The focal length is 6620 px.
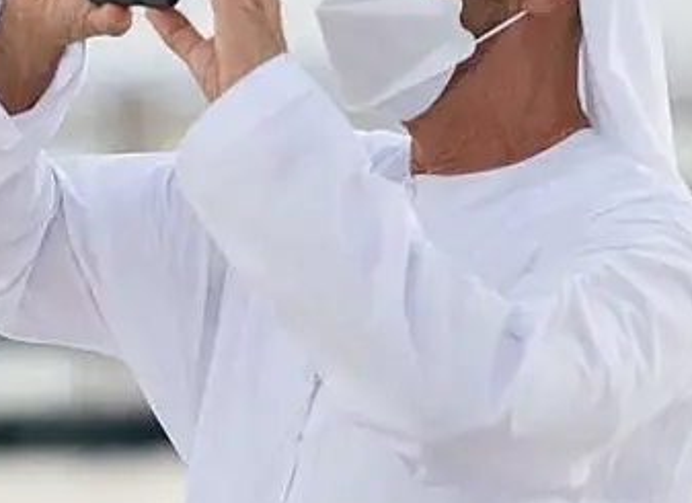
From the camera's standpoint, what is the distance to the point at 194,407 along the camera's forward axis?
5063 mm

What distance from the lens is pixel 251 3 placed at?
4.39 m

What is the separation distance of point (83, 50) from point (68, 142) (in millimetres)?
13073

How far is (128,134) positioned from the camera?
17.1m

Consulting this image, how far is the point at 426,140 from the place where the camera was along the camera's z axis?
187 inches

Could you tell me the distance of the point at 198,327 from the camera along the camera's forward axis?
16.5 ft

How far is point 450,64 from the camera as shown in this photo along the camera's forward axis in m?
4.52

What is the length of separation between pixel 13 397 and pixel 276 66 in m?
16.6

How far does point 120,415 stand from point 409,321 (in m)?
14.8

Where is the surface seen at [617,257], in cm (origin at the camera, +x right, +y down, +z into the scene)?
(18, 0, 441)

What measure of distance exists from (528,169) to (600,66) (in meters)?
0.09

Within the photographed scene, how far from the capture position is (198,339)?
5.04 m

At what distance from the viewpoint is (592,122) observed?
4773mm

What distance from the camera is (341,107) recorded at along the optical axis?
14.9 feet

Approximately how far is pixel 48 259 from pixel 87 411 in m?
14.3

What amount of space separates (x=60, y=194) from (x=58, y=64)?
0.57 feet

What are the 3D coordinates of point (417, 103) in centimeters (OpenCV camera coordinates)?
(5, -10, 460)

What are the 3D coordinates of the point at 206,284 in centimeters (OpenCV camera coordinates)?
(-11, 2, 504)
